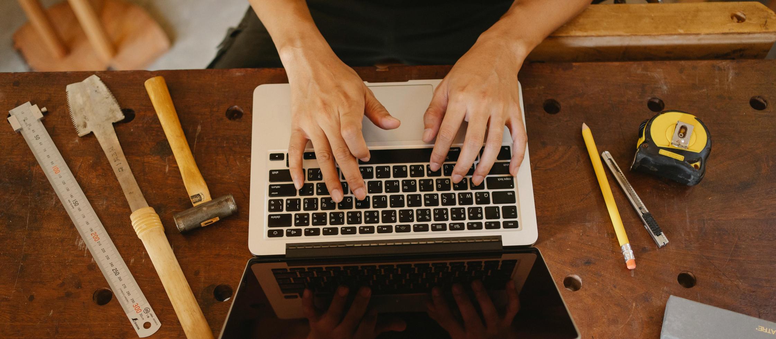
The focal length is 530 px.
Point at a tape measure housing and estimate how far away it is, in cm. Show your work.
Pixel: (673, 147)
Edges: (637, 142), (710, 152)
Size in pixels = √((710 − 637)² + (152 − 142)²) = 74 px
True size ≈ 8.0 cm
Depth = focal length × true size / size in pixels = 530 × 8.0 / 74 = 57.3 cm
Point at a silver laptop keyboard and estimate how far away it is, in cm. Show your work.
Pixel: (394, 197)
Edges: (268, 204), (515, 192)
Size in pixels = √((515 − 268)² + (204 − 192)²) = 247 px
True size ≈ 26.8 cm
Depth = focal length × true size / size in pixels = 530 × 26.8 / 247 = 57.5 cm
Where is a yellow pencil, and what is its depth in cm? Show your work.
Pixel: (608, 197)
Edges: (584, 124), (632, 268)
Size in pixels = √((632 − 584)² + (268 − 124)²) = 152 px
True size ≈ 17.1 cm
Depth = focal length × true size / size in pixels = 530 × 17.1 / 152 = 59.6 cm
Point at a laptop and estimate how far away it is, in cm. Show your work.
Pixel: (389, 220)
Edges: (252, 204), (534, 229)
Size in pixels = √((534 − 252)² + (229 − 204)²) = 283 px
True size ≈ 30.5 cm
Depth = focal length × true size / size in pixels = 530 × 30.5 / 283 = 57.1 cm
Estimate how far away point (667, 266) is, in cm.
57.8
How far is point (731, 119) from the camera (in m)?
0.64
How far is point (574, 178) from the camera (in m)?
0.62
